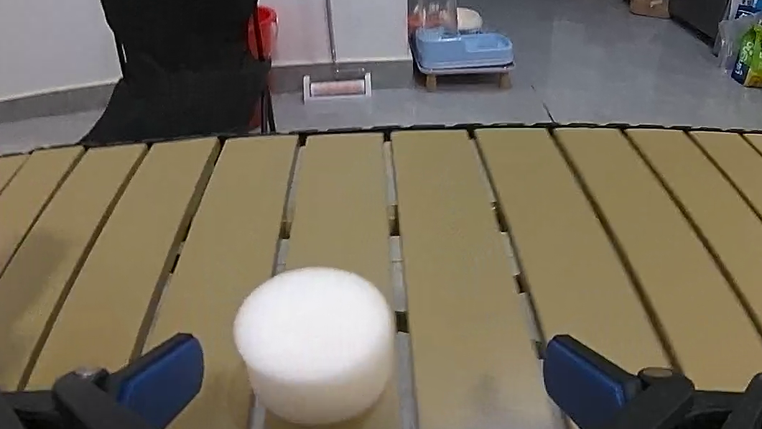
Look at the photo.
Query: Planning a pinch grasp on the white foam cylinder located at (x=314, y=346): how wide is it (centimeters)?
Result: My estimate is 5.8 cm.
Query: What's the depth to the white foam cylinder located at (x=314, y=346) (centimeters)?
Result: About 18.4 cm.
